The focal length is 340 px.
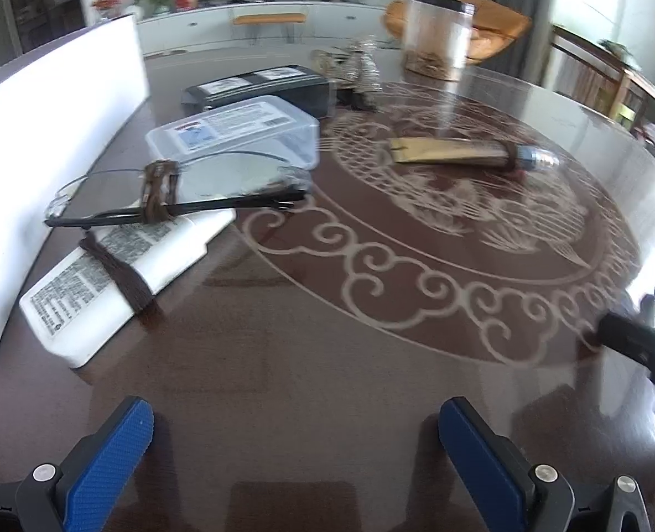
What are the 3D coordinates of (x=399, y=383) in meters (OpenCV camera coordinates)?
(0.028, 0.043, 0.120)

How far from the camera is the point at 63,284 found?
0.374 ft

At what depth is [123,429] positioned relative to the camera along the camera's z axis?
0.252ft

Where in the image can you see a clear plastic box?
(242,132)

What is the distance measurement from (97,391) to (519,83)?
2.285ft

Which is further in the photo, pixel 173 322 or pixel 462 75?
pixel 462 75

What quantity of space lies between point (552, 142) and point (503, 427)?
33.9cm

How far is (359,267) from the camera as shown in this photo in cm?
15.5

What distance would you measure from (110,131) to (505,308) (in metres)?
0.307

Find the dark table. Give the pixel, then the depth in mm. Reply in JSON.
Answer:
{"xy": [302, 360], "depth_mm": 123}

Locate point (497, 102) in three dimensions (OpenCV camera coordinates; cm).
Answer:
(21.9, -21.3, 36.2)

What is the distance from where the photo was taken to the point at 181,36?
204.3 cm

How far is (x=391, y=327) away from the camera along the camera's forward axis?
13.6cm

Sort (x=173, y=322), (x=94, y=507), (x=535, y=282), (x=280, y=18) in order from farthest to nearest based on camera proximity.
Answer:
(x=280, y=18) > (x=535, y=282) > (x=173, y=322) > (x=94, y=507)

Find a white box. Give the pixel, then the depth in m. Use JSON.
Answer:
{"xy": [86, 317], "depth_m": 0.107}

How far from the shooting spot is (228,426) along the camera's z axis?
10.4 cm

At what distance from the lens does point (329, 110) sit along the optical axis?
0.830 feet

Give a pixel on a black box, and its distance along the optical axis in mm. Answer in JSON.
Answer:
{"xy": [264, 88], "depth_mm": 216}

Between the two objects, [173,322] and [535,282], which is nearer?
[173,322]

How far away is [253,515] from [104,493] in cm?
4.8

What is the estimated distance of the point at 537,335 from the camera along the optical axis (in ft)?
0.456
